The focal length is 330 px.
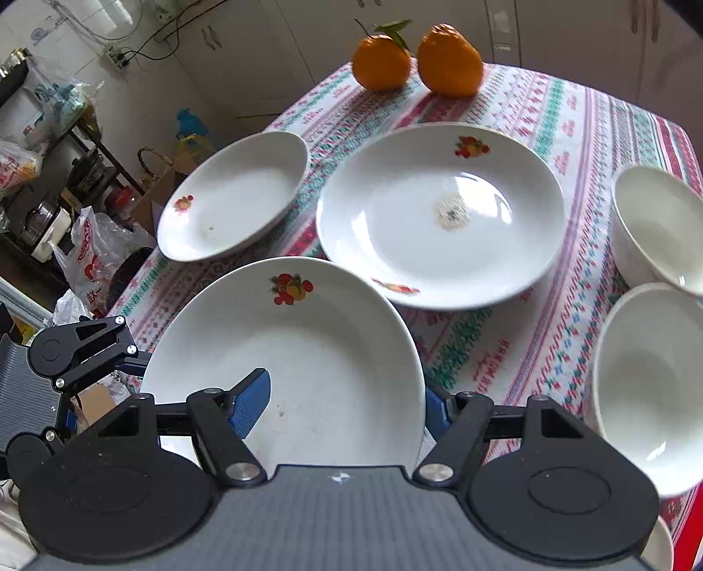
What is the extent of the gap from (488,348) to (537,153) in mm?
202

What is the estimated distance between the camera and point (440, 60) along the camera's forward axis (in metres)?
0.275

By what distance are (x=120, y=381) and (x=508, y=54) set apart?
1.451 meters

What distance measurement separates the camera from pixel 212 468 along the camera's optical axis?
0.191ft

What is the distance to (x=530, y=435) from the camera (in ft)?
0.212

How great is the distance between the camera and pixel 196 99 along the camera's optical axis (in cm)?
148.2

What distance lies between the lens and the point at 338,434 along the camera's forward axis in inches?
5.66

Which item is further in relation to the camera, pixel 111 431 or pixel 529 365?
pixel 529 365

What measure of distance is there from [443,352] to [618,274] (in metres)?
0.147

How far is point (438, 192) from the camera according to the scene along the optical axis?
25.4 centimetres

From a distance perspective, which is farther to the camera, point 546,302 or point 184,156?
point 184,156

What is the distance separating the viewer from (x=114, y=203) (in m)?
1.195

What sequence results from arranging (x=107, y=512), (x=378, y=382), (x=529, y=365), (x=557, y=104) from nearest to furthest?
(x=107, y=512) → (x=378, y=382) → (x=529, y=365) → (x=557, y=104)

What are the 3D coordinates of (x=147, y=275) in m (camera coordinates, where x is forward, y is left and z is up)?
(0.328, 0.222, 0.030)

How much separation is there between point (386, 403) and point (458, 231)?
14.9 cm

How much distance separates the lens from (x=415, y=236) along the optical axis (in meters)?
0.238

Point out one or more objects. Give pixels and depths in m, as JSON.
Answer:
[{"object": "larger plate", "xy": [439, 215], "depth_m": 0.242}, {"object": "desk", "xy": [593, 131], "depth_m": 0.236}]

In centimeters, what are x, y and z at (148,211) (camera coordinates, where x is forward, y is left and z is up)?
(95.9, 66.3, 31.0)
